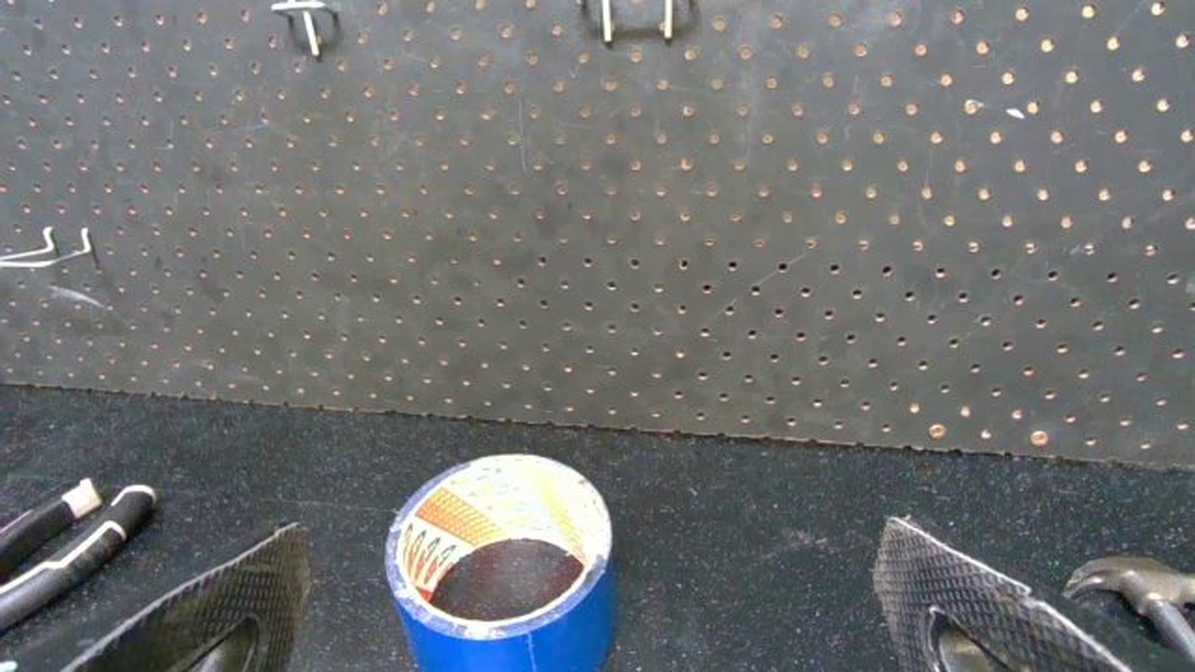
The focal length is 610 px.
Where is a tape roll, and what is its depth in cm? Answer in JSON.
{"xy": [505, 501], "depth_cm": 27.9}
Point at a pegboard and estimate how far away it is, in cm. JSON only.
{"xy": [811, 223], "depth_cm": 30.0}
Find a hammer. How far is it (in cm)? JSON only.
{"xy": [1151, 585], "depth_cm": 23.8}
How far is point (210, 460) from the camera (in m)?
0.36
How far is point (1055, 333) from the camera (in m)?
0.30
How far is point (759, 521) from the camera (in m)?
0.30
